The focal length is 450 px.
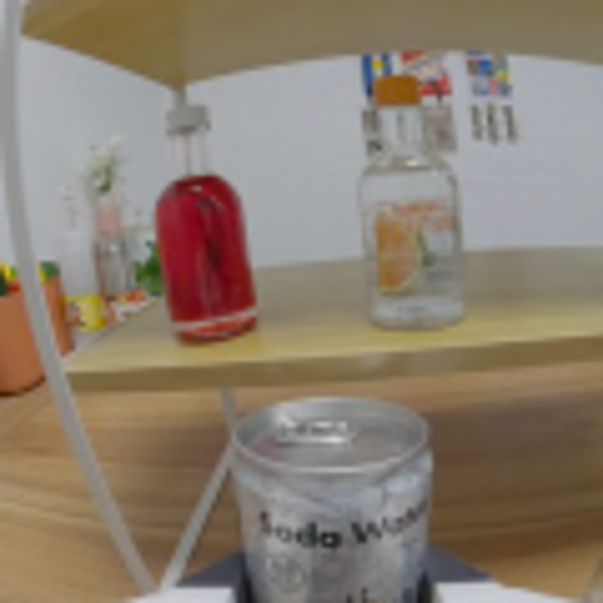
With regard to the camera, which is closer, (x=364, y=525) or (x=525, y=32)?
(x=364, y=525)

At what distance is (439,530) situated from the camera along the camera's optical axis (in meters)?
0.248

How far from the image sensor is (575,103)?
5.345 feet

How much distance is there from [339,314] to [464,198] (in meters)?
1.843

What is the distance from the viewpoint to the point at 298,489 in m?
0.083

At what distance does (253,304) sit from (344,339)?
0.048 m

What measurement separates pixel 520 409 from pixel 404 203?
1.029 feet

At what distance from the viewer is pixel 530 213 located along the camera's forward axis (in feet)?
5.909

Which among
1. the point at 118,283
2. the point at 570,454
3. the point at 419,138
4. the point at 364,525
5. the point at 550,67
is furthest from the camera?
the point at 550,67

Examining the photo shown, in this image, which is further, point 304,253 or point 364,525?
point 304,253

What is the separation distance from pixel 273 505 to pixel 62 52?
1595 mm

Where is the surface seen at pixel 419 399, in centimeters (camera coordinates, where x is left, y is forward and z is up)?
(-11.9, 42.6, -9.9)

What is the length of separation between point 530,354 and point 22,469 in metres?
0.457

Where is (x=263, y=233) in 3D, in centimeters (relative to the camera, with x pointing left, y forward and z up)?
(17.5, 200.5, 31.4)

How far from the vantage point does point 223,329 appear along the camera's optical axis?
17.8cm

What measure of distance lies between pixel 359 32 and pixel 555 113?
196.0 cm

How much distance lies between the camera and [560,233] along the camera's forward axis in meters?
1.799

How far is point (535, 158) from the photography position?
1.734 m

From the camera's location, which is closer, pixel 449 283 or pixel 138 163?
pixel 449 283

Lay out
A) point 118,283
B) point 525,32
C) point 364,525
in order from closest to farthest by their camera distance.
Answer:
point 364,525, point 525,32, point 118,283

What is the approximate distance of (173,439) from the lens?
40.7cm

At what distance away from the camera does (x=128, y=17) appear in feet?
0.546

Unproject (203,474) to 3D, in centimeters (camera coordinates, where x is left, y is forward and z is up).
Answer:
(8.4, 34.5, -14.5)
